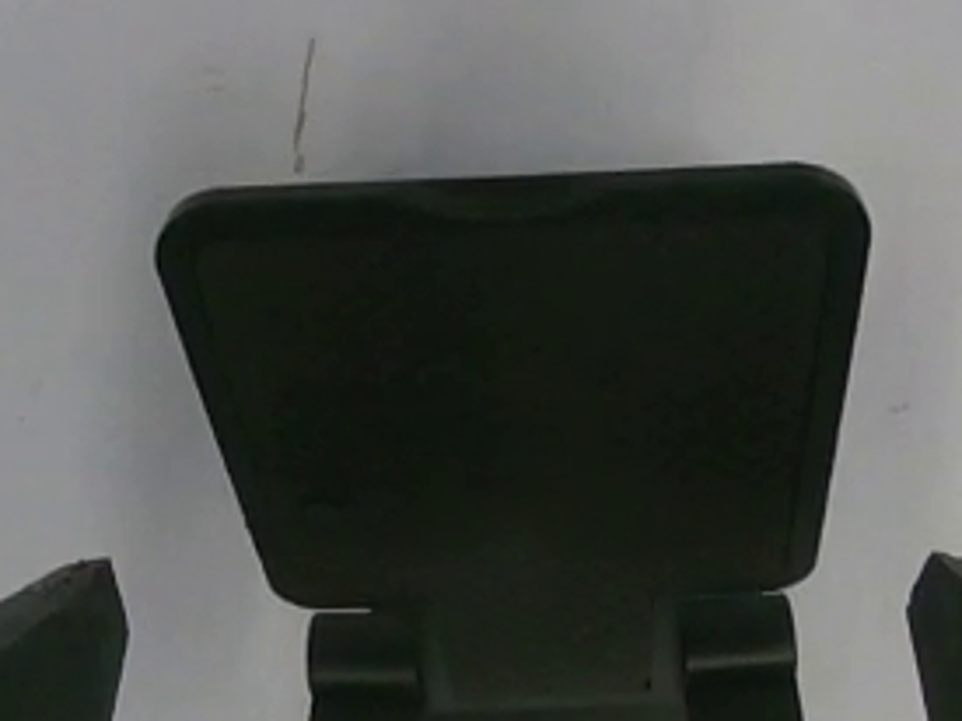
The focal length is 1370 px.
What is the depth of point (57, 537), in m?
0.264
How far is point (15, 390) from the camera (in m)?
0.264
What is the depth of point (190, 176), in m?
0.262
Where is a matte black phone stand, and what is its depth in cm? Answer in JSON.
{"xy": [522, 414], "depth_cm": 15.1}
